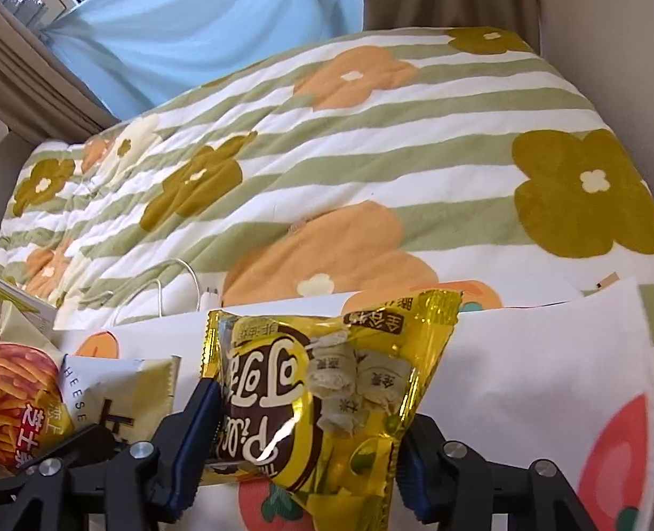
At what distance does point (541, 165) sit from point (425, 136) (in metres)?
0.203

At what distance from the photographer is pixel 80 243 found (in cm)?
72.8

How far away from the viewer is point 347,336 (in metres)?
0.095

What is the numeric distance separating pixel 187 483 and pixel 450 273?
1.219 feet

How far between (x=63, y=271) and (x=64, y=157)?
2.177ft

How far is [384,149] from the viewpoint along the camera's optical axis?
20.87 inches

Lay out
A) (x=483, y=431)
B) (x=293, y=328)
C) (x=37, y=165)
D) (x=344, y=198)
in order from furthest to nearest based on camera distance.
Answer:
(x=37, y=165) > (x=344, y=198) > (x=483, y=431) > (x=293, y=328)

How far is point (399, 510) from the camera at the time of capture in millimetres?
113

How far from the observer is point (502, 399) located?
0.130 metres

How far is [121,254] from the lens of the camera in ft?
2.021

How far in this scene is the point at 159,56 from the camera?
3.597 feet

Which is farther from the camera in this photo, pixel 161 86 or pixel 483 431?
pixel 161 86

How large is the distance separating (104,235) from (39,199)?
551mm

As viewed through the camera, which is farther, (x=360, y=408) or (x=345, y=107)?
(x=345, y=107)

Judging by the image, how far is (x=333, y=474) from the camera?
3.02 inches

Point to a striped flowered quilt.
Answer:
[348,153]

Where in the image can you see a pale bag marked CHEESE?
[119,393]

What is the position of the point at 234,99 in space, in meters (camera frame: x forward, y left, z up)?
(0.815, 0.246, 0.475)

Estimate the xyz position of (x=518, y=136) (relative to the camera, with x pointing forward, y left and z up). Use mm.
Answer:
(452, -323, 224)

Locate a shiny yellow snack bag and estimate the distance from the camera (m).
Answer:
(327, 409), 0.083 m
